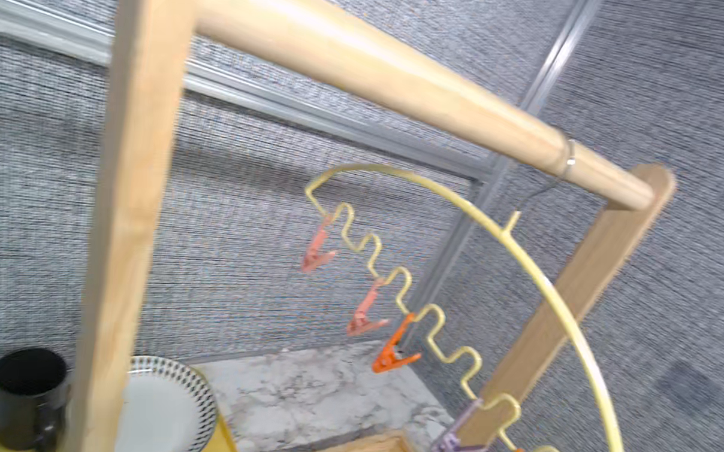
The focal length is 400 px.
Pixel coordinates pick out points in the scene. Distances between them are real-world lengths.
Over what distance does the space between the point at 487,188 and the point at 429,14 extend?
40.4 cm

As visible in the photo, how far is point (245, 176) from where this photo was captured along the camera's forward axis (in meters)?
0.642

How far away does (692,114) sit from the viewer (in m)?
0.739

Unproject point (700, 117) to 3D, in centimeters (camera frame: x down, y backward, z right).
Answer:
(-15.9, -73.1, 53.9)

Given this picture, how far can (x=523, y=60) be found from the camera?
864 mm

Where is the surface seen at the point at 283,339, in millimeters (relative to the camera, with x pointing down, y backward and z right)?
(236, -849, -175)

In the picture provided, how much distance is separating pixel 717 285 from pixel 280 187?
2.326 feet

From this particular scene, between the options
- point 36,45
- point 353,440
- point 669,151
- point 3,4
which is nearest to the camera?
point 3,4

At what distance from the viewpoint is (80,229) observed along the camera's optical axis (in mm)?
532

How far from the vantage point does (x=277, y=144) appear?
0.646 metres

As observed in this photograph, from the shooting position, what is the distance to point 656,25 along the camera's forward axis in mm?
793

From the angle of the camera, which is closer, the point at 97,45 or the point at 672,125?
the point at 97,45

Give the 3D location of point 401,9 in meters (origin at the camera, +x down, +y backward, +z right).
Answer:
(-0.307, -0.658, 0.055)

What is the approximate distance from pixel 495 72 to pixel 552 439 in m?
0.690

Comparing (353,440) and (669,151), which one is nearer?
(353,440)

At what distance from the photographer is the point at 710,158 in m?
0.716

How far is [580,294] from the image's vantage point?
0.508 m

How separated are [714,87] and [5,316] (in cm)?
113.0

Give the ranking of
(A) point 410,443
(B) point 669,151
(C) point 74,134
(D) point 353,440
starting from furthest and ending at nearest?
1. (B) point 669,151
2. (A) point 410,443
3. (D) point 353,440
4. (C) point 74,134

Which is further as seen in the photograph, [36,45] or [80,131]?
[80,131]

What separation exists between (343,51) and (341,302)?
2.525ft

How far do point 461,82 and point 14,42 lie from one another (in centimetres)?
47.7

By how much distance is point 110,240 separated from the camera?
0.142 m
